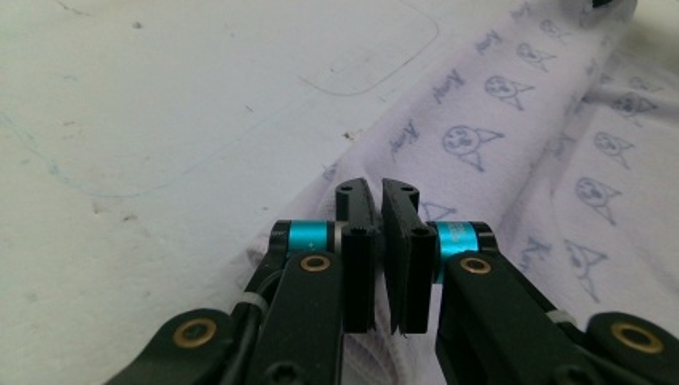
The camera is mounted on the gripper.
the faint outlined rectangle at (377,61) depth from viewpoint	9.5 in
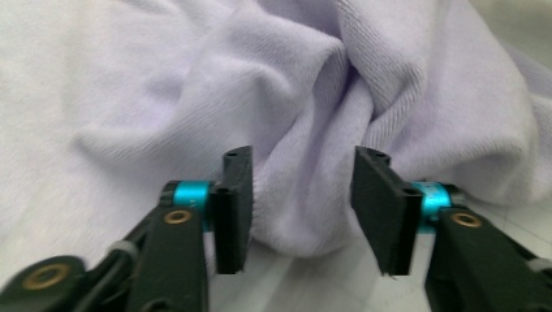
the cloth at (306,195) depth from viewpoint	4.5 in
